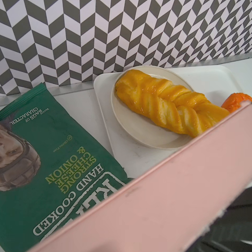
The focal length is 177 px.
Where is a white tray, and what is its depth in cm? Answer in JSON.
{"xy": [222, 78], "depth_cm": 50.0}
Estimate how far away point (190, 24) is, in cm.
37.8
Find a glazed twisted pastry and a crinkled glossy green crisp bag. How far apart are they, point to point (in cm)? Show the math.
Glazed twisted pastry: pixel (164, 103), depth ≈ 34.9 cm
Crinkled glossy green crisp bag: pixel (29, 177), depth ≈ 27.3 cm
Difference across the image ≈ 25.9 cm
Depth difference = 34.9 - 27.3 = 7.6 cm
Total distance = sqrt(difference across the image^2 + depth difference^2) = sqrt(25.9^2 + 7.6^2) = 27.0 cm
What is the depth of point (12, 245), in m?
0.235
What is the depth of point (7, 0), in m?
0.229
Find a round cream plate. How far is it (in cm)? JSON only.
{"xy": [131, 133], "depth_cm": 35.5}
